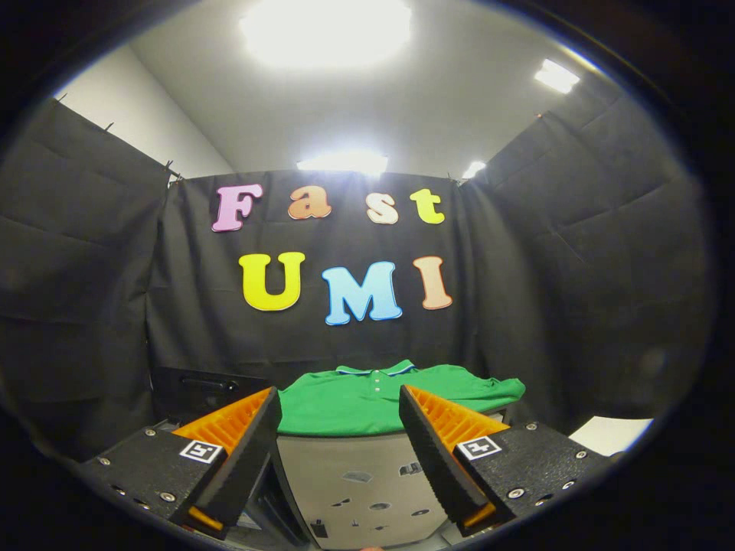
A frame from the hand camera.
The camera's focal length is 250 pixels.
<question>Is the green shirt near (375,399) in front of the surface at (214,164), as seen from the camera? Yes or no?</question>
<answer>yes</answer>
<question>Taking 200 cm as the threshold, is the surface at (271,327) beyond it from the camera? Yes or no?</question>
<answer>no</answer>
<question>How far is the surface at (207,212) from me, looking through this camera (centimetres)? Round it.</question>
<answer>113</answer>
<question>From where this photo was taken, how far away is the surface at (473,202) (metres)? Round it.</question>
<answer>1.34</answer>
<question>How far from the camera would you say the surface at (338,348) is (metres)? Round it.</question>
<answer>1.08</answer>
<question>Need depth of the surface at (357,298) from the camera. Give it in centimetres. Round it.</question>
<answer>117</answer>
